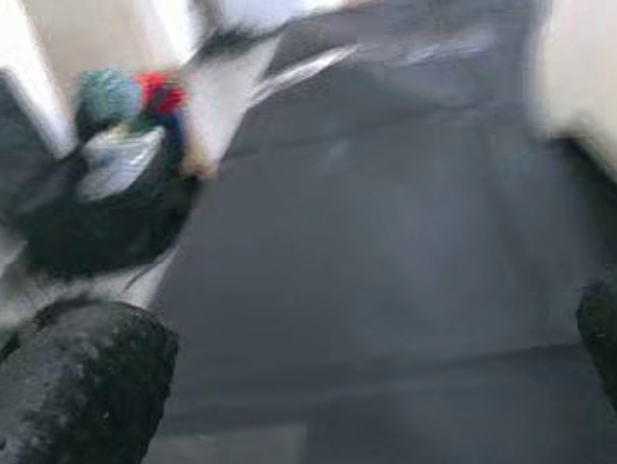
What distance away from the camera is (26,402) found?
0.226 feet

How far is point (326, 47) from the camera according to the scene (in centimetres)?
56.1

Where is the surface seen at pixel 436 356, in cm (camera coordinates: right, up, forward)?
(3.9, -3.7, 20.6)

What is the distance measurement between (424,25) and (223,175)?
0.880 feet

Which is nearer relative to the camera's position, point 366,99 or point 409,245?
point 409,245

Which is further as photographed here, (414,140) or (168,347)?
(414,140)

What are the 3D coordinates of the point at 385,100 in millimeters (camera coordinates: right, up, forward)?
(46, 78, 416)

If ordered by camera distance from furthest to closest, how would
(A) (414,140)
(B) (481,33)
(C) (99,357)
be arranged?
1. (B) (481,33)
2. (A) (414,140)
3. (C) (99,357)

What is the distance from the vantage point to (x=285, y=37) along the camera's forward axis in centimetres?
62.7

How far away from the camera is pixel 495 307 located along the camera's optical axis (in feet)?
0.720

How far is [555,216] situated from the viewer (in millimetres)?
260

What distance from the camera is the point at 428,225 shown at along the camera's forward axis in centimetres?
27.5

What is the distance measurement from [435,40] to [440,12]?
82 millimetres

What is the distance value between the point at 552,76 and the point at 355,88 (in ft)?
0.477

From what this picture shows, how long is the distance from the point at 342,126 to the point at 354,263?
146 mm

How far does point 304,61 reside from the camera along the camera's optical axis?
53.9cm

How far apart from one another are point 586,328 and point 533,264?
0.143 metres

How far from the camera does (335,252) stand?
272 mm

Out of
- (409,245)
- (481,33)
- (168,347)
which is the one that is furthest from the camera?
(481,33)

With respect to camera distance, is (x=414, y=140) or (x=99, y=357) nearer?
(x=99, y=357)

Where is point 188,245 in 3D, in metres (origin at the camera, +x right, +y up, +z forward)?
(-0.052, -0.006, 0.306)

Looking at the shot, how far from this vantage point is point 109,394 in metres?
0.079
